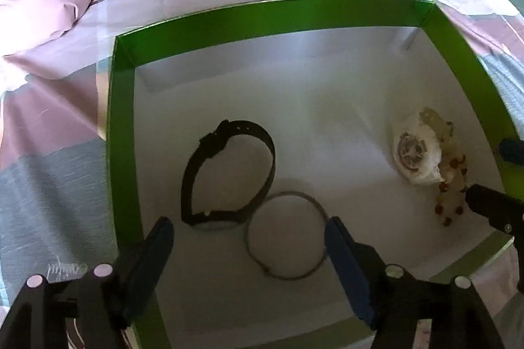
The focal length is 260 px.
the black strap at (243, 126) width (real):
0.07 m
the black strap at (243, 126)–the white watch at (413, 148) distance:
0.13 m
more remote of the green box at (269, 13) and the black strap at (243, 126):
The black strap
